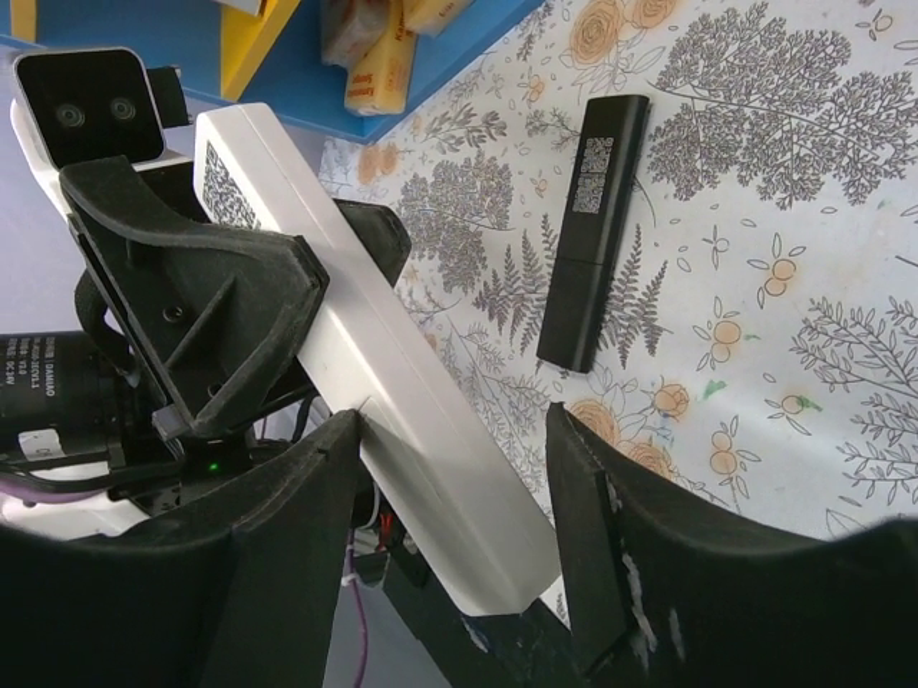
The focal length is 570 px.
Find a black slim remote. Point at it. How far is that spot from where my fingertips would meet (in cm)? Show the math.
Where the fingertips would meet: pixel (454, 422), depth ≈ 14.9 cm
Black slim remote: pixel (588, 215), depth ≈ 31.3 cm
Ahead = object depth - fingertip depth = 31.3 - 14.9 = 16.4 cm
Right of the fingertips ≈ 7.3 cm
Down from the fingertips ≈ -9.4 cm
Distance = sqrt(ahead^2 + right^2 + down^2) = sqrt(16.4^2 + 7.3^2 + (-9.4)^2) = 20.3 cm
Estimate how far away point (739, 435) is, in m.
0.257
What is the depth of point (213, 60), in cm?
45.8
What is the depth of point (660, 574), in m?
0.068
